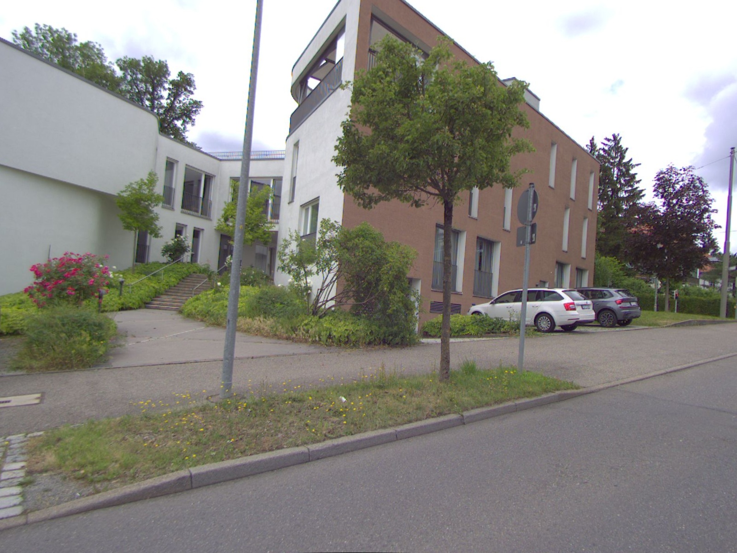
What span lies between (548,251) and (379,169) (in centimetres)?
2285

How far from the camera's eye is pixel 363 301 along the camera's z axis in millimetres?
12104

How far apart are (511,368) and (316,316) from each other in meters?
5.04

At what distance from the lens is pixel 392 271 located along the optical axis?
1052 centimetres

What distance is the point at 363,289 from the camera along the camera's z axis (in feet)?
39.6

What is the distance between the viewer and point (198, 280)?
20476 millimetres

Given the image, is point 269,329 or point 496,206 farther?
point 496,206

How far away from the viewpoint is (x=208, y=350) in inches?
353

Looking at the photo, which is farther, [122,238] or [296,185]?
[122,238]

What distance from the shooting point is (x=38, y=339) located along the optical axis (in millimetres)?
7232

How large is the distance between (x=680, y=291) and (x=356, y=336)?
4984 cm

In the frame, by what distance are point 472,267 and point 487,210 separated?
2633mm

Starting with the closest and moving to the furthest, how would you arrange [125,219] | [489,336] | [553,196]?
[489,336]
[125,219]
[553,196]

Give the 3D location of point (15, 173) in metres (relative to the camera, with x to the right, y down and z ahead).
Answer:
(-12.66, -3.55, 15.99)

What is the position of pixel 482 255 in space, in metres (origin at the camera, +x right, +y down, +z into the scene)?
(5.47, -0.95, 22.04)

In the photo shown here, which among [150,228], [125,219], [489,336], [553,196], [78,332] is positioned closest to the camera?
[78,332]

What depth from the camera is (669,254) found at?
26181 mm

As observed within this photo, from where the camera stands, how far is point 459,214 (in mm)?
19519

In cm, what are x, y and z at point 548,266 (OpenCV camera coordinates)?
(1029, -58, 2627)

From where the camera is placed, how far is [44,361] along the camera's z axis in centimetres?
717

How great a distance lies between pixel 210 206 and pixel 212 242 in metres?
2.11

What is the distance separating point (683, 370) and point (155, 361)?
9861 millimetres

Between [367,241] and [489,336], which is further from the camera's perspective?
[489,336]
